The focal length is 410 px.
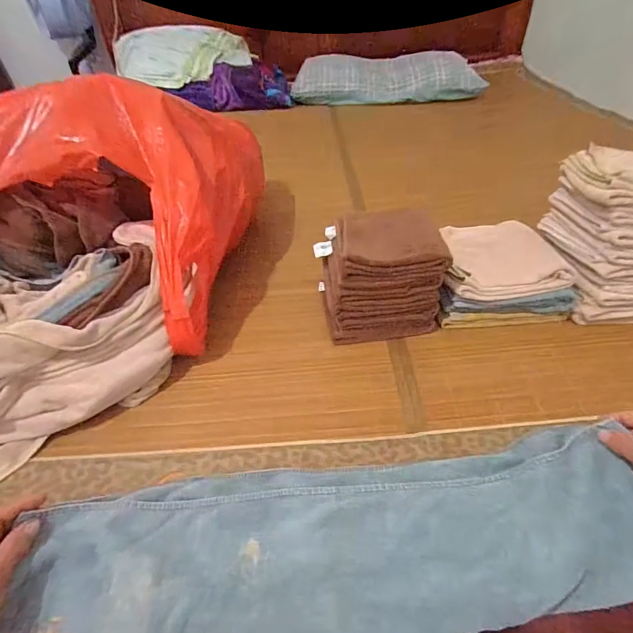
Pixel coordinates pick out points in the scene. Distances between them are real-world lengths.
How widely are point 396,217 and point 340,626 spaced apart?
1.575 feet

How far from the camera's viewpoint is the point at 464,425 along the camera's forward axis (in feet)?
1.558

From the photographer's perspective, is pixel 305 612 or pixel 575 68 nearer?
pixel 305 612

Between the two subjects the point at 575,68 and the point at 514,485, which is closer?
the point at 514,485

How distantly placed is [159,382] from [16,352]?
157 millimetres

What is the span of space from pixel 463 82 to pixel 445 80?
60 millimetres

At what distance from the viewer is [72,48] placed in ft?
5.455

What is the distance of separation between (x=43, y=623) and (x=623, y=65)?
6.952ft

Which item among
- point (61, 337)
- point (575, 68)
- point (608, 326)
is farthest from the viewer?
point (575, 68)

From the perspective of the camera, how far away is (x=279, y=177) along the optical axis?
1.063 meters

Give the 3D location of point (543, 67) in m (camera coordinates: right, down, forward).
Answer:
(0.948, -1.042, 1.701)

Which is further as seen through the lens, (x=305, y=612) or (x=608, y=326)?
(x=608, y=326)

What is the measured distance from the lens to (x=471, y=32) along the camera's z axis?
1.737m

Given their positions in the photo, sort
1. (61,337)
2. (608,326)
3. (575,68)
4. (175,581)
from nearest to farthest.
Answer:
1. (175,581)
2. (61,337)
3. (608,326)
4. (575,68)

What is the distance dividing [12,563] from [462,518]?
1.349ft

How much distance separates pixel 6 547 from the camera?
1.189ft

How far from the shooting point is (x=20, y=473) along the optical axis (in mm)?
452

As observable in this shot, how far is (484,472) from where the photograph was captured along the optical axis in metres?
0.418

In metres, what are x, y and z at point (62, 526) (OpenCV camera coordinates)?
(-0.247, 0.204, 0.396)

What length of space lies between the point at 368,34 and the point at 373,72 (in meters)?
0.286

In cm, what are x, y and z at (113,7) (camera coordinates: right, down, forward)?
(-75.9, -115.5, 152.2)

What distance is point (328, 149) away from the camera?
1132mm

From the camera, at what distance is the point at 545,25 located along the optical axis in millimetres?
1635
